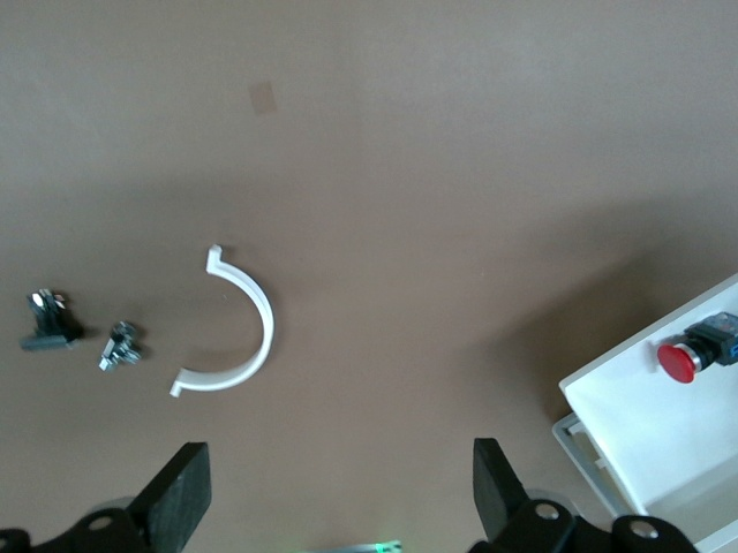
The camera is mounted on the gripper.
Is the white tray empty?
No, it isn't.

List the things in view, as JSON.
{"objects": ["white curved piece", "black part with a flat base", "small shiny metal part", "red push button", "white tray", "black gripper fingers"]}

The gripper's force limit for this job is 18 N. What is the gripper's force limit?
The gripper's force limit is 18 N.

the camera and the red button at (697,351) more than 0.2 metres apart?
Yep

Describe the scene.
A white curved piece and two small dark or metallic parts lie on a plain brownish-grey surface. On the right, a white tray holds a red push button with a black body. Two black gripper fingers reach in from the bottom edge.

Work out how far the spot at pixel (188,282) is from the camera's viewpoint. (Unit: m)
0.509 metres

